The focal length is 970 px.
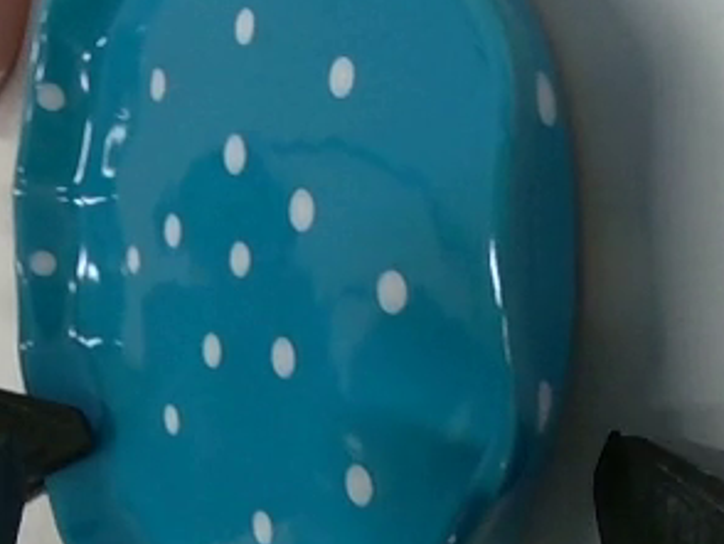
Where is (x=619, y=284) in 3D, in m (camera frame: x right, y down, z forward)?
(0.039, 0.002, 0.151)

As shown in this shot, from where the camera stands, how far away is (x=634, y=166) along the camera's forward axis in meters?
0.15

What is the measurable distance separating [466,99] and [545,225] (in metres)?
0.03

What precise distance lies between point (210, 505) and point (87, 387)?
0.211ft

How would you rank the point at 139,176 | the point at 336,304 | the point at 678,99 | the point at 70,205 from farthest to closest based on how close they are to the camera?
the point at 70,205
the point at 139,176
the point at 336,304
the point at 678,99

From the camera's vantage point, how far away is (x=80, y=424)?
10.26 inches

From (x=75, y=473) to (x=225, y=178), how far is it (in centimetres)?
10.1

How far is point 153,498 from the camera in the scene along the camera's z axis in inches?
9.75

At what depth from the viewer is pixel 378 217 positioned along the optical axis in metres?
0.18

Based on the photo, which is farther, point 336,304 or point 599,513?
point 336,304

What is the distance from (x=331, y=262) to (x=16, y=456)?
0.07 metres

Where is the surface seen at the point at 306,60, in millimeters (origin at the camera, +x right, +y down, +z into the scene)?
(-11, -41, 191)

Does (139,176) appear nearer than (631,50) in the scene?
No

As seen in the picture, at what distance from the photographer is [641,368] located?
14.9 centimetres

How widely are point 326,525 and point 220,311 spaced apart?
0.06 meters

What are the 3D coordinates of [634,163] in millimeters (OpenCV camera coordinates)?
(40, -16, 147)

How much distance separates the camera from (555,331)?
140 mm

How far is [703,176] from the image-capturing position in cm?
13.7

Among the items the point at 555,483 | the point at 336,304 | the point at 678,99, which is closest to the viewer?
the point at 678,99

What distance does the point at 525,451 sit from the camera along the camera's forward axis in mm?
136

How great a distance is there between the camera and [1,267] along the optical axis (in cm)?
40.9

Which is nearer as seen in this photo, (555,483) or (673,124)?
(673,124)
